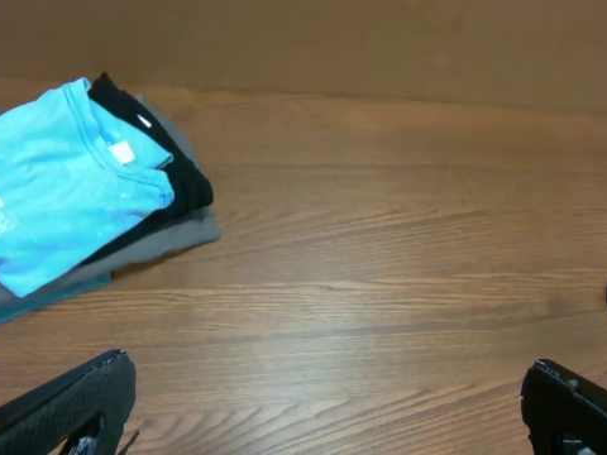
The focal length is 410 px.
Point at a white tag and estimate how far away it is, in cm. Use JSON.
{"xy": [120, 149], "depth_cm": 51.9}
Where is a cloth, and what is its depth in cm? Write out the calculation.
Location: (44, 183)
Edge pixels: (5, 114), (94, 251)
Size in pixels = √((94 − 5)² + (251 − 114)²) = 163 px
Real size ≈ 18.3 cm
Depth = focal length × real size ÷ size in pixels = 410 × 18.3 ÷ 163 = 46.0 cm
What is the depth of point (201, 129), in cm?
68.7
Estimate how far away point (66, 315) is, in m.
0.517
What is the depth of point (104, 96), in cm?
54.8
